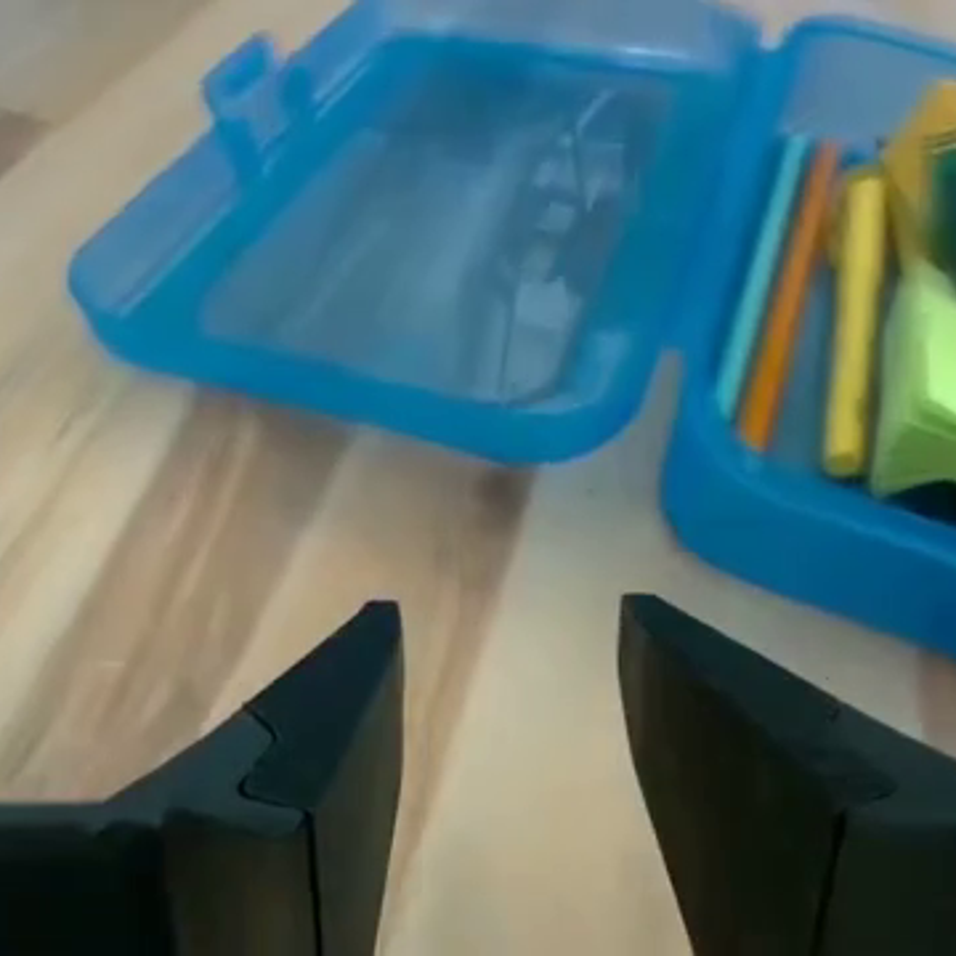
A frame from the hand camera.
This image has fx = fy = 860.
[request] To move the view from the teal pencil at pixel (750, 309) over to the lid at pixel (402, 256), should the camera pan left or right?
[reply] left
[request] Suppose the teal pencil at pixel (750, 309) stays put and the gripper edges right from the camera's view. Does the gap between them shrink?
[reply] yes
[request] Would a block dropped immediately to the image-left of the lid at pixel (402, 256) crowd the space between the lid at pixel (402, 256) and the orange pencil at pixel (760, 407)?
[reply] no
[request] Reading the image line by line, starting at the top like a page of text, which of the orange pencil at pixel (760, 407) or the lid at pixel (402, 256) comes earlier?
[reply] the lid
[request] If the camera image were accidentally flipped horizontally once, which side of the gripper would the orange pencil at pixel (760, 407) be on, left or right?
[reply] left
